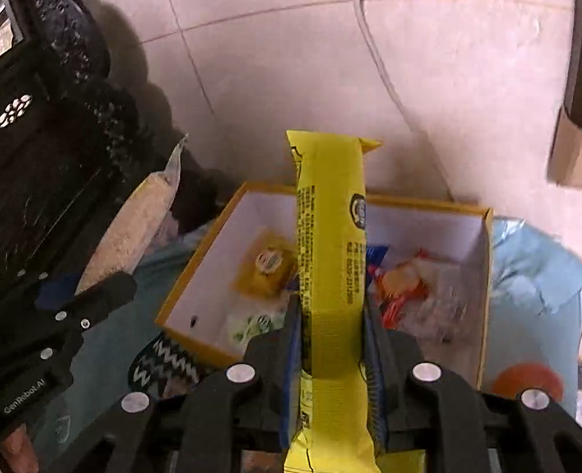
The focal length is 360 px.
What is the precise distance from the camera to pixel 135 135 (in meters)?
0.492

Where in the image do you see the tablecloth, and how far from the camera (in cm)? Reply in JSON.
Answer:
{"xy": [536, 277], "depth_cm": 36.8}

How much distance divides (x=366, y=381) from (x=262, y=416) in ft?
0.148

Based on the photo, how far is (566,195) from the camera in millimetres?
367

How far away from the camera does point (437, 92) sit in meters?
0.350

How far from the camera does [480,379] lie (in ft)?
0.779

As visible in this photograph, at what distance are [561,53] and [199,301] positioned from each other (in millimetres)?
499

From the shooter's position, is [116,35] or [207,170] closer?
[116,35]

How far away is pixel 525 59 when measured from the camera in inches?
10.70

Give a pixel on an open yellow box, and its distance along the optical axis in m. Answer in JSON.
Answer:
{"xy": [484, 289], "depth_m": 0.293}

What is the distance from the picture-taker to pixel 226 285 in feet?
1.555

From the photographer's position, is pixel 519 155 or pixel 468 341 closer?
pixel 468 341

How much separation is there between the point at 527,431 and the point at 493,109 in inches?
14.90

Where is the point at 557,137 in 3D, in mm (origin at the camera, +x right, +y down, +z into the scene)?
(297, -110, 307)

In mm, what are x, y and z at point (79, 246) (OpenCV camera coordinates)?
(-368, 23, 538)

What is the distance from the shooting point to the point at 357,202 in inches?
4.95

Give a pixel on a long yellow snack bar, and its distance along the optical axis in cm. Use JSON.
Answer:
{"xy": [333, 266], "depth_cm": 11.9}

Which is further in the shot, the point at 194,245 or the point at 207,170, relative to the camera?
the point at 207,170

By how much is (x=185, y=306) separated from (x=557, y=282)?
46.1cm

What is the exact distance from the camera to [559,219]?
40.0cm
